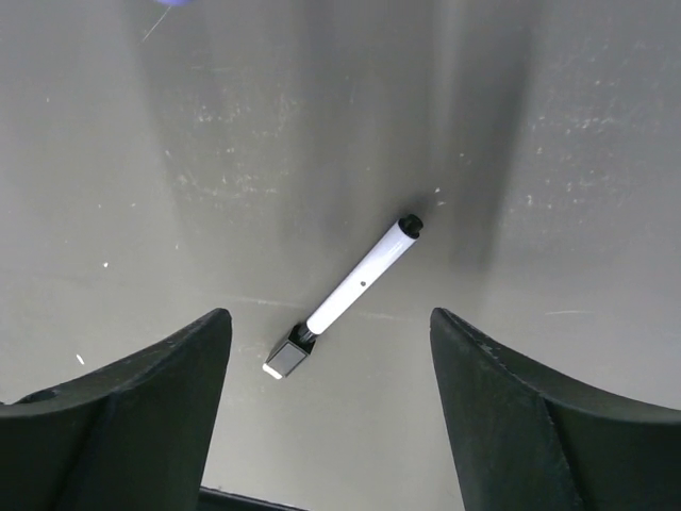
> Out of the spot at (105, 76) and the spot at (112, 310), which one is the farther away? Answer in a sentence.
That would be the spot at (112, 310).
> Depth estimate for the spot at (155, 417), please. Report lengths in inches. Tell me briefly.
Approximately 3.4 inches.
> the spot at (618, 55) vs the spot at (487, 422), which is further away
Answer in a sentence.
It's the spot at (618, 55).
